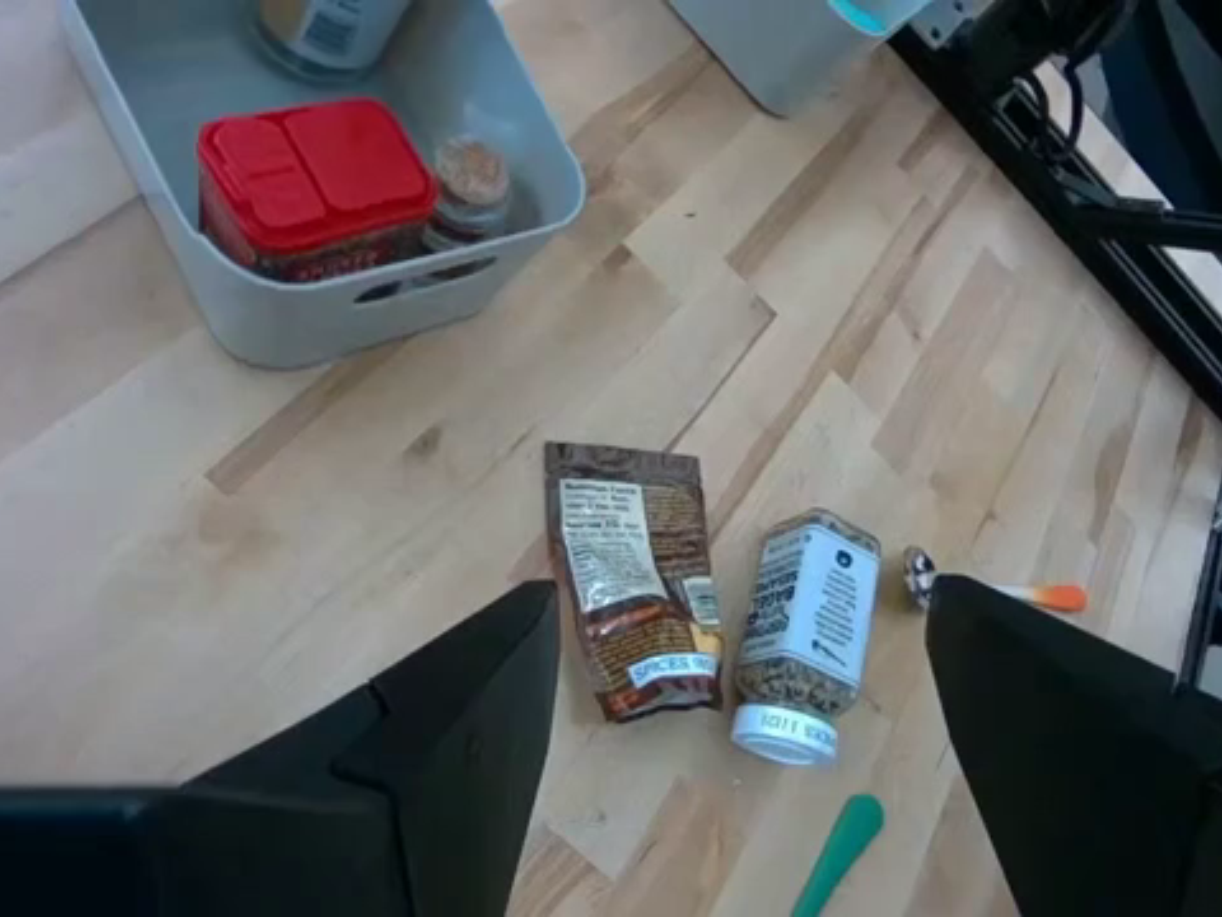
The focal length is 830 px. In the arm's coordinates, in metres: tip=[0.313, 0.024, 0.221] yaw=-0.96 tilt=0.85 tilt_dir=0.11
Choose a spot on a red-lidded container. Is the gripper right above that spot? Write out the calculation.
Red-lidded container: pixel (316, 177)
Where the gripper would land: (397, 718)
Gap right in the image ≈ -0.061 m
Gap up in the image ≈ 0.159 m
Image right, in the arm's axes = (cos(yaw), sin(yaw)) = (cos(-0.96), sin(-0.96)) = (0.574, -0.819)
Image up, in the arm's axes = (-sin(yaw), cos(yaw)) = (0.819, 0.574)
Move = gap right × image right + gap up × image up = -0.061 × (0.574, -0.819) + 0.159 × (0.819, 0.574) = (0.095, 0.141) m
Target = tip + move = (0.313, 0.024) + (0.095, 0.141) = (0.408, 0.165) m
Length of the move = √(0.095² + 0.141²) = 0.170 m
Lined up (within 0.02 m)? 0.170 ≥ 0.02, so no
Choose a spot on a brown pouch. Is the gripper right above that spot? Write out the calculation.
Brown pouch: pixel (627, 612)
Where the gripper would land: (397, 718)
Gap right in the image ≈ 0.083 m
Gap up in the image ≈ 0.045 m
Image right, in the arm's axes = (cos(yaw), sin(yaw)) = (cos(-0.96), sin(-0.96)) = (0.574, -0.819)
Image up, in the arm's axes = (-sin(yaw), cos(yaw)) = (0.819, 0.574)
Move = gap right × image right + gap up × image up = 0.083 × (0.574, -0.819) + 0.045 × (0.819, 0.574) = (0.084, -0.042) m
Target = tip + move = (0.313, 0.024) + (0.084, -0.042) = (0.397, -0.018) m
Length of the move = √(0.084² + (-0.042)²) = 0.094 m
Lined up (within 0.02 m)? 0.094 ≥ 0.02, so no
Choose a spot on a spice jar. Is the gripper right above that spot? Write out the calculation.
Spice jar: pixel (800, 635)
Where the gripper would land: (397, 718)
Gap right in the image ≈ 0.154 m
Gap up in the image ≈ 0.037 m
Image right, in the arm's axes = (cos(yaw), sin(yaw)) = (cos(-0.96), sin(-0.96)) = (0.574, -0.819)
Image up, in the arm's axes = (-sin(yaw), cos(yaw)) = (0.819, 0.574)
Move = gap right × image right + gap up × image up = 0.154 × (0.574, -0.819) + 0.037 × (0.819, 0.574) = (0.119, -0.105) m
Target = tip + move = (0.313, 0.024) + (0.119, -0.105) = (0.432, -0.081) m
Length of the move = √(0.119² + (-0.105)²) = 0.159 m
Lined up (within 0.02 m)? 0.159 ≥ 0.02, so no
